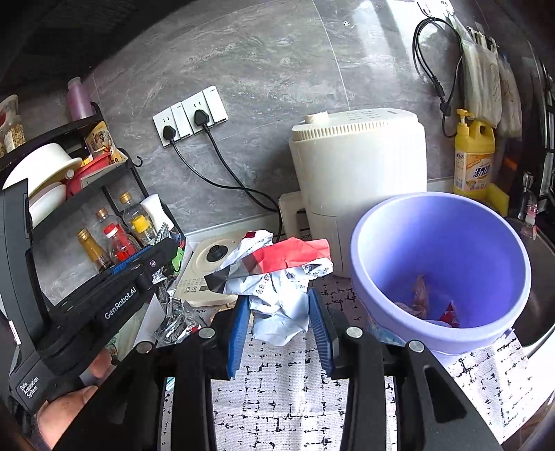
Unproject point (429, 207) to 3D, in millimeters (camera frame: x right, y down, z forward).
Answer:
(189, -37, 215)

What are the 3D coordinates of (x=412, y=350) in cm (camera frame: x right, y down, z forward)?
(5.0, 4.2, 5.9)

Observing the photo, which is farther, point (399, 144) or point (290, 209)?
point (290, 209)

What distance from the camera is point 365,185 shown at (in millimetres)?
239

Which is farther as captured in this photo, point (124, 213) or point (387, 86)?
point (124, 213)

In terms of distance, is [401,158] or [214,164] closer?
[401,158]

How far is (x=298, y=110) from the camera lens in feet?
1.280

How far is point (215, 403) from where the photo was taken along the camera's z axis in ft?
0.754

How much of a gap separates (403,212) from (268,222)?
0.357 meters

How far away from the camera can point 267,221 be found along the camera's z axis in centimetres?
53.4

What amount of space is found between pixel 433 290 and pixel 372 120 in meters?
0.256

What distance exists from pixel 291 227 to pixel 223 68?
0.378 meters

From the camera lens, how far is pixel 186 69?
32.9 centimetres

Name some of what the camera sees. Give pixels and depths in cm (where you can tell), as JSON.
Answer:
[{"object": "yellow detergent bottle", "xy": [473, 156]}, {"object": "purple bin", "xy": [441, 333], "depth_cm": 9.3}]

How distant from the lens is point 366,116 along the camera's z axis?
24.7 centimetres

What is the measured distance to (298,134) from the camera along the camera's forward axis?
249 mm

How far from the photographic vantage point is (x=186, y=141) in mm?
433

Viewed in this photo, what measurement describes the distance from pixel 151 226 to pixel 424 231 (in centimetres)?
56.9
